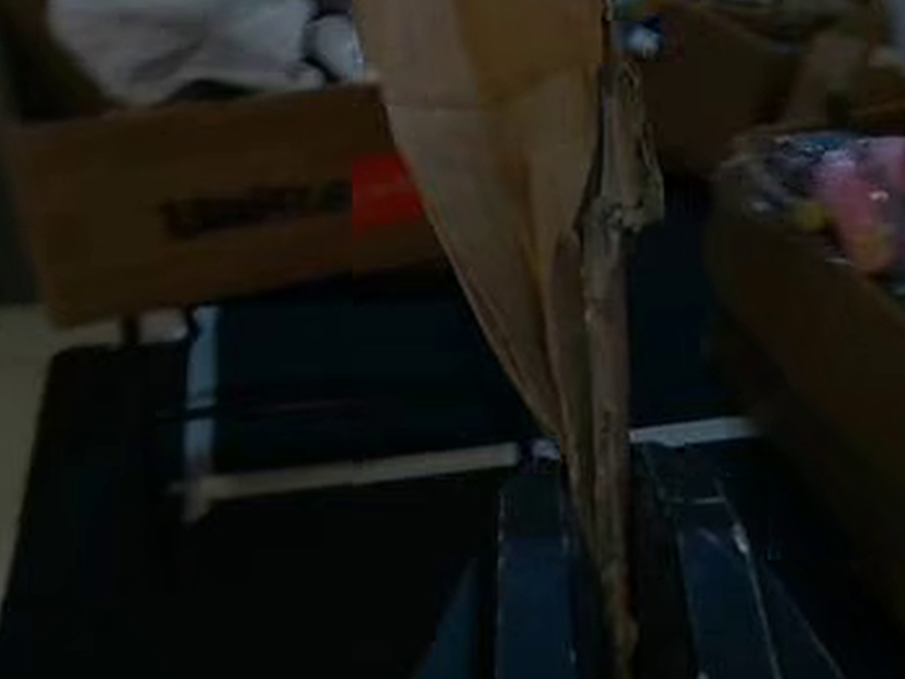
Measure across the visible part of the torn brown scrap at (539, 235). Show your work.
Actual span ≈ 2.2 cm
Edge pixels: (449, 261), (658, 201)
Span in the image = √((658 − 449)² + (261 − 201)²) = 217 px
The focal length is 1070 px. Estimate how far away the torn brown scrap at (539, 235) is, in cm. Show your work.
Distance = focal length × actual span ÷ span in the image = 1070 × 2.2 ÷ 217 = 10.8 cm
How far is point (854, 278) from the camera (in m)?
1.049
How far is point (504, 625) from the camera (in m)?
0.076
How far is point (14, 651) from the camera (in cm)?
108.1
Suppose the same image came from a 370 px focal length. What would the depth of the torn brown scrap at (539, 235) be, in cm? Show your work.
Distance = focal length × actual span ÷ span in the image = 370 × 2.2 ÷ 217 = 3.8 cm
